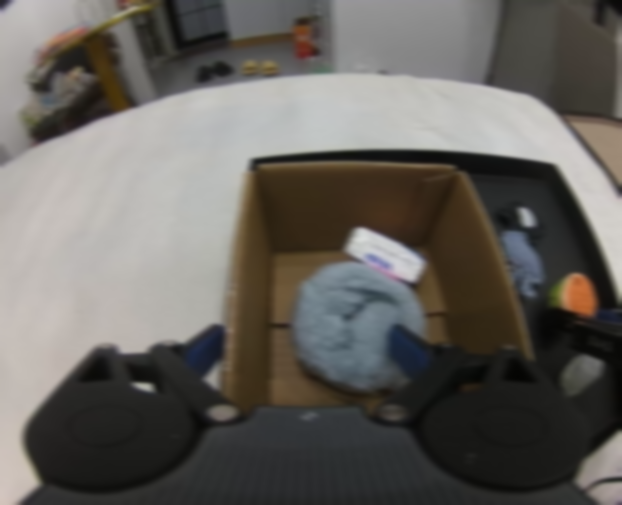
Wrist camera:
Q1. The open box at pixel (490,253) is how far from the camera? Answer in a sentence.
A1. The camera is 15.1 cm from the open box at pixel (490,253).

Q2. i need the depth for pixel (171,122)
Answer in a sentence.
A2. Its depth is about 44.6 cm.

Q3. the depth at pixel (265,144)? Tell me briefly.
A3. Somewhere near 37.8 cm.

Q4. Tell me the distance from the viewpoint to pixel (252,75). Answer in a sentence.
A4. That's 152.6 cm.

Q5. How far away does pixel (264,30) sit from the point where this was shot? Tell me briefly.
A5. About 187.1 cm.

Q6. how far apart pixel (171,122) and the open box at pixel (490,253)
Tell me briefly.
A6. About 52.7 cm apart.

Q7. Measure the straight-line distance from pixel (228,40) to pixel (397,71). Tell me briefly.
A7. Roughly 184.9 cm.

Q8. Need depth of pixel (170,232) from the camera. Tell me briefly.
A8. Close to 29.8 cm.

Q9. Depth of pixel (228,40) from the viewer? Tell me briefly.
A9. 209.4 cm or so.

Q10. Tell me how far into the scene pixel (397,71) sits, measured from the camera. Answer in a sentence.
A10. That's 124.0 cm.

